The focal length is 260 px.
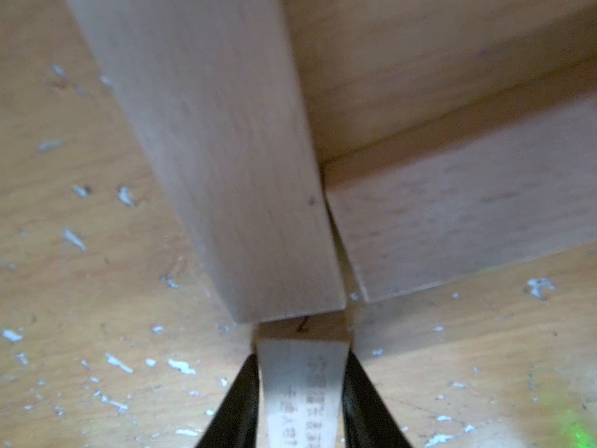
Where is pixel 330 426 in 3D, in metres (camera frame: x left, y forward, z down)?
(-0.011, 0.090, 0.063)

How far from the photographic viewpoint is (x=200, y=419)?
0.118m

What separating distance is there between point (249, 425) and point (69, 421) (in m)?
0.108

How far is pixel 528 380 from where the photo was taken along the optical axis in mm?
99

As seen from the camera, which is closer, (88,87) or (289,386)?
(88,87)

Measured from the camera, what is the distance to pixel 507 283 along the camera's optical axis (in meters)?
0.077

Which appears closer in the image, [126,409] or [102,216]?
[102,216]

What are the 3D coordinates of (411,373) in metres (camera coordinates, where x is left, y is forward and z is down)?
(-0.041, 0.098, 0.051)

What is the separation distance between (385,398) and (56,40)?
14.0cm

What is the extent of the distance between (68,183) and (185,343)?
0.194ft

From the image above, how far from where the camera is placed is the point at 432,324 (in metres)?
0.086

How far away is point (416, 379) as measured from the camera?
0.100 metres

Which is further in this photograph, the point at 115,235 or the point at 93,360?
the point at 93,360

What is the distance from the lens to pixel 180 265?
0.251 feet

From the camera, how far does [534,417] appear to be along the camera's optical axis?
0.110 metres

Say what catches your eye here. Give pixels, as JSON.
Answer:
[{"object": "plain plank", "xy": [266, 244]}]

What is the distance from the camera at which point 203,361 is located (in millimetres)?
98

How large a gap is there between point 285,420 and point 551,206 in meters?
0.092
